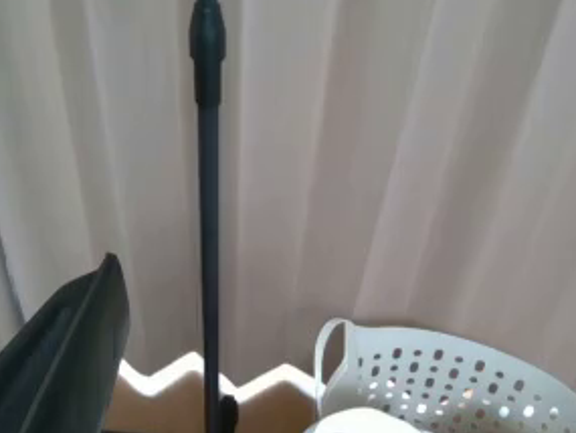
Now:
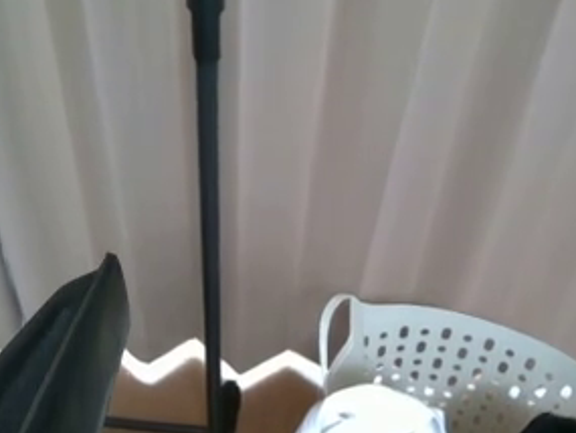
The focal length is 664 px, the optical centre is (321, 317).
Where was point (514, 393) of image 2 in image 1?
[504, 412]
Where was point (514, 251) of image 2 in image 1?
[505, 274]
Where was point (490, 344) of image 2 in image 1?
[480, 366]
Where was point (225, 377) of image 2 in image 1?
[223, 391]
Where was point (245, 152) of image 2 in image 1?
[244, 179]
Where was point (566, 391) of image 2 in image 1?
[554, 411]
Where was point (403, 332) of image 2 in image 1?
[396, 354]
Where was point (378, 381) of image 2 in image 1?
[372, 399]
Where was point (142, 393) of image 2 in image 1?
[141, 406]
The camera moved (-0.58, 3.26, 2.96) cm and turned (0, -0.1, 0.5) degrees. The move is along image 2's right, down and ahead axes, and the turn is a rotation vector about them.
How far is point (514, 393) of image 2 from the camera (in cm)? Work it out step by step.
Match in image 1: (504, 412)
Lens distortion: small
Without the rotation = (504, 412) rotated by (0, 0.1, -0.5) degrees = (506, 410)
Parallax in y = 410 − 393 = 17 px
Pixels from centre = 410 − 317 = 93 px
Depth = (focal length × move down − pixels from centre × move ahead) ÷ parallax = (664 × 3.26 − 93 × 2.96) ÷ 17 = (2164.64 − 275.28) ÷ 17 = 1889.36 ÷ 17 = 111.1 cm
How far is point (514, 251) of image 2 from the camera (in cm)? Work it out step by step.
Match in image 1: (505, 274)
Lens distortion: small
Without the rotation = (505, 274) rotated by (0, 0.1, -0.5) degrees = (506, 272)
Parallax in y = 272 − 251 = 21 px
Pixels from centre = 272 − 317 = -45 px
Depth = (focal length × move down − pixels from centre × move ahead) ÷ parallax = (664 × 3.26 − (-45) × 2.96) ÷ 21 = (2164.64 − (-133.2)) ÷ 21 = 2297.84 ÷ 21 = 109.4 cm
